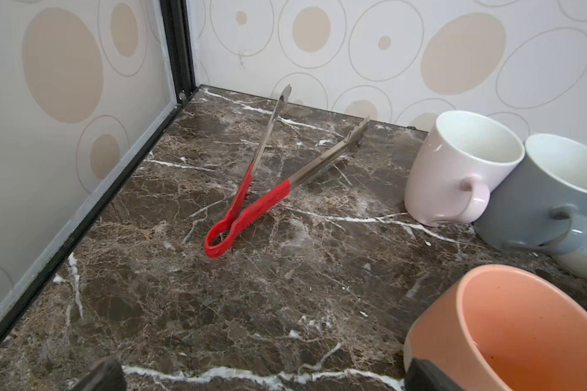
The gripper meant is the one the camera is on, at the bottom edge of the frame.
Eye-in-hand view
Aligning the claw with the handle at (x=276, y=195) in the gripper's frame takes 0.6 inches to the right and 1.4 inches down.
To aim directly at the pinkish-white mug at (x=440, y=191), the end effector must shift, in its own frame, down.
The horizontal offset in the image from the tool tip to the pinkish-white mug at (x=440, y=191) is 7.1 inches to the right.
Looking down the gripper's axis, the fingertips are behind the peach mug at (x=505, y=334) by 3.7 inches.
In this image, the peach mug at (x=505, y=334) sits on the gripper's right.
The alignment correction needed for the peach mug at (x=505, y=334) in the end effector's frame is 7.4 inches to the right and 3.5 inches down.
